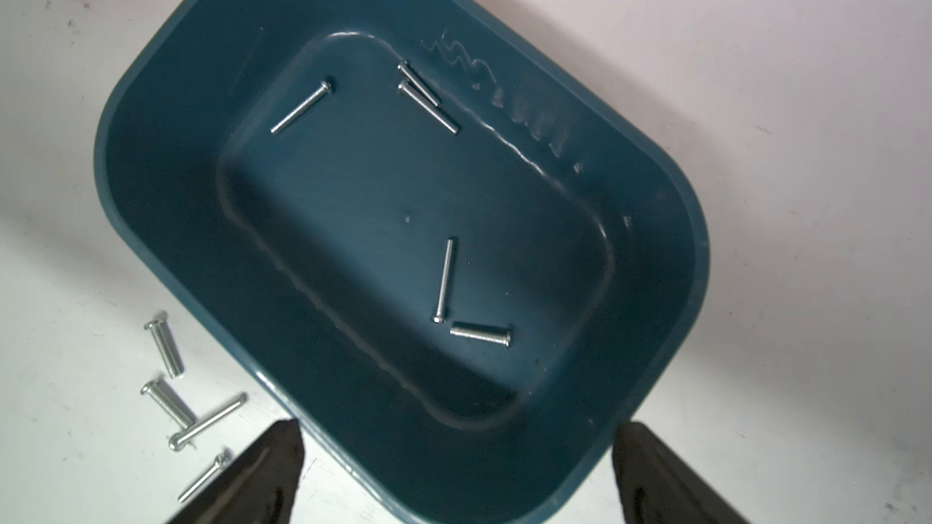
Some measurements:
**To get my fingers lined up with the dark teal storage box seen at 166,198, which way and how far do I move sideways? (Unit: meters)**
Left by 0.140 meters.

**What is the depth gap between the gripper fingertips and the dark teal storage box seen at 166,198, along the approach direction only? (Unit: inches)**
4.2 inches.

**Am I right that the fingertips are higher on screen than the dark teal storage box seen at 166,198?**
No.

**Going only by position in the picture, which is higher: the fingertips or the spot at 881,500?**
The fingertips.

